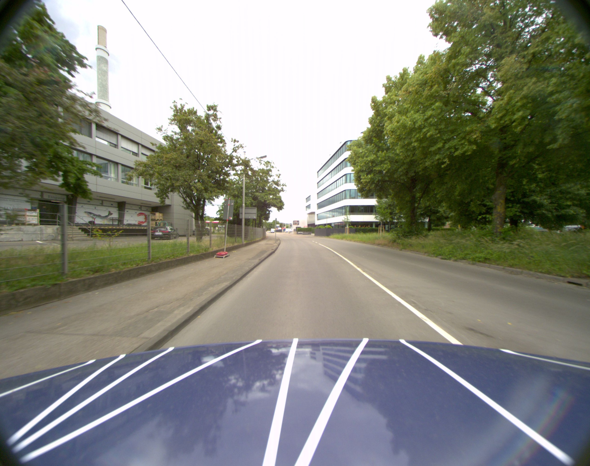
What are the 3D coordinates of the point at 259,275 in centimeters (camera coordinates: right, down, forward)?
(-152, 166, 862)

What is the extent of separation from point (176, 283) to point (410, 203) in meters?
18.2

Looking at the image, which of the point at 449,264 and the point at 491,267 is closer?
the point at 491,267

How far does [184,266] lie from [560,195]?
26.3 m

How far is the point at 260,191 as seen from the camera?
1343 inches

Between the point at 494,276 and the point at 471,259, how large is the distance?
240cm

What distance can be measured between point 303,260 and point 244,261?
336 centimetres

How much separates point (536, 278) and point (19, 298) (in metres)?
13.4

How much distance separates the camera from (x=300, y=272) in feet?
28.5

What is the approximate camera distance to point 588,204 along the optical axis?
15864 millimetres

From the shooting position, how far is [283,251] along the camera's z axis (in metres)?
18.6

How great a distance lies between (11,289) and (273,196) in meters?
30.3

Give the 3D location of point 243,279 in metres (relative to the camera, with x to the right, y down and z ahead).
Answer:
(-1.94, 1.63, 7.65)

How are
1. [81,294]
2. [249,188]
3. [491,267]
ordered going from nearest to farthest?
[81,294], [491,267], [249,188]

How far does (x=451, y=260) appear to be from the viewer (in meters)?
10.8

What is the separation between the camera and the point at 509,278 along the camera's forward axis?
7.54 meters

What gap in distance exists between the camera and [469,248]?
36.0 ft

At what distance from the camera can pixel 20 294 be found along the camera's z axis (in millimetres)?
3706

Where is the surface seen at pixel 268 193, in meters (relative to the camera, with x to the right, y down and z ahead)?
(-4.55, -6.83, 33.47)

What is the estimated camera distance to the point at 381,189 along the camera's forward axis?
19926 mm

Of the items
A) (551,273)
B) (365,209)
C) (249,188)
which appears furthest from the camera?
(365,209)

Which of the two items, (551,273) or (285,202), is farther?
(285,202)

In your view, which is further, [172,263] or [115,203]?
[115,203]
